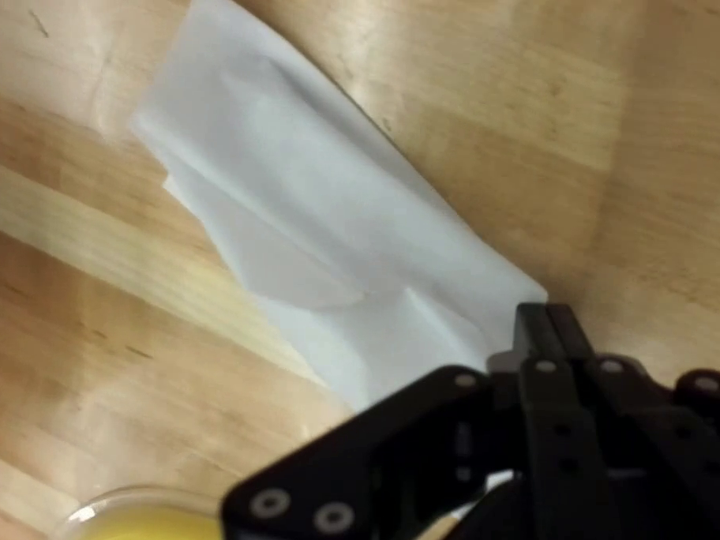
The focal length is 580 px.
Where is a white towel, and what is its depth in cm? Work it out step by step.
Location: (386, 293)
Edge pixels: (243, 284), (385, 139)
Size in pixels = √((385 - 243)² + (284 - 139)²) = 203 px
Actual size ≈ 7.0 cm
Depth = focal length × actual size / size in pixels = 580 × 7.0 / 203 = 20.0 cm
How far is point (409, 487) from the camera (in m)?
0.104
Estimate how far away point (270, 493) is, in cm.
8.7
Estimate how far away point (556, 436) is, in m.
0.096
